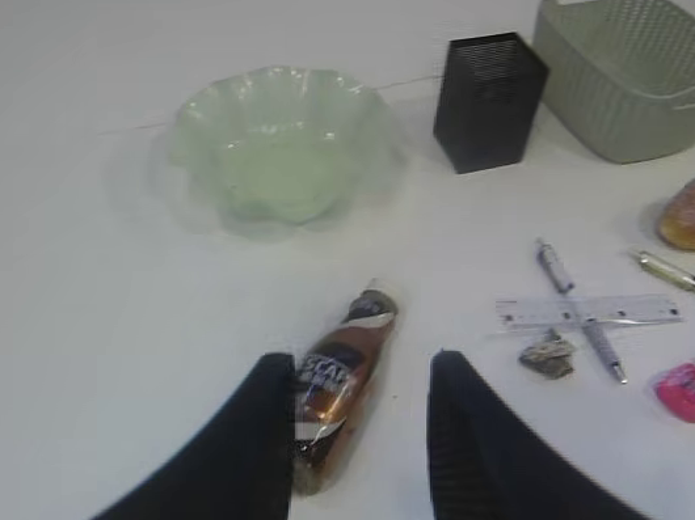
which nearer pixel x=556, y=396 or pixel x=67, y=126: Pixel x=556, y=396.
which nearer pixel x=311, y=482 or pixel x=329, y=194: Pixel x=311, y=482.
which nearer pixel x=649, y=139 or pixel x=639, y=311: Pixel x=639, y=311.
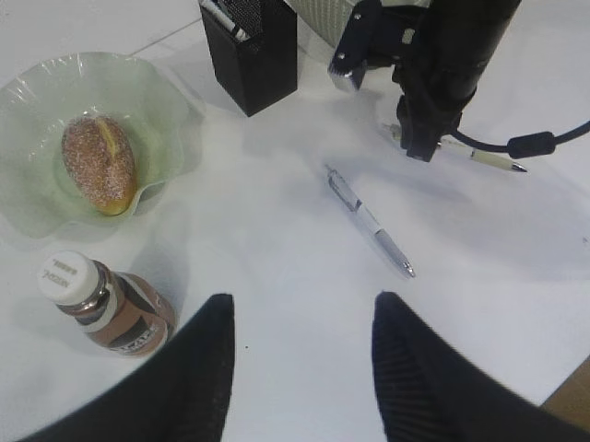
which nearer pixel x=314, y=61 or pixel x=506, y=372: Pixel x=506, y=372.
which nearer pixel x=552, y=311 or pixel x=137, y=130: Pixel x=552, y=311.
which nearer pixel x=174, y=76 or pixel x=246, y=49: Pixel x=246, y=49.
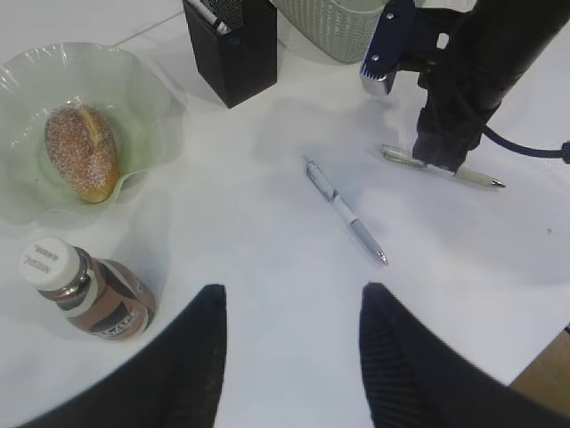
which nearer pixel x=479, y=374 or pixel x=343, y=286: Pixel x=479, y=374.
which nearer pixel x=512, y=299 or pixel x=182, y=88: Pixel x=512, y=299.
which nearer pixel x=368, y=382 or pixel x=186, y=251: Pixel x=368, y=382.
